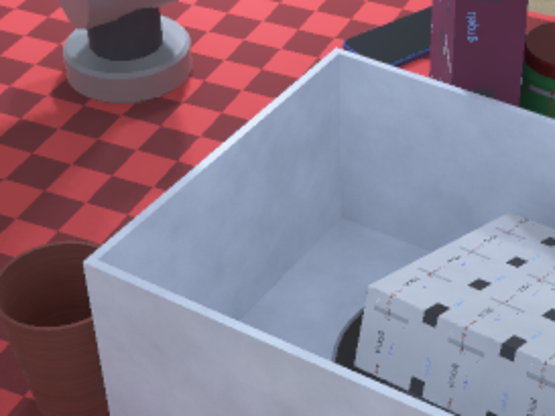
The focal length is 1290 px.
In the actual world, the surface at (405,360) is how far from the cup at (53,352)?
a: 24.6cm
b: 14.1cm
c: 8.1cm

a

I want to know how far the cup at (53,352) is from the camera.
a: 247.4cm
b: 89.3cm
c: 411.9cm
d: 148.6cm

b

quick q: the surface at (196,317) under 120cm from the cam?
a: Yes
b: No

a

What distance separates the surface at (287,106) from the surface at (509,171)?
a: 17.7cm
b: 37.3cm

a

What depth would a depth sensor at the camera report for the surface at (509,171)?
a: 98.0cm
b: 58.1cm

a

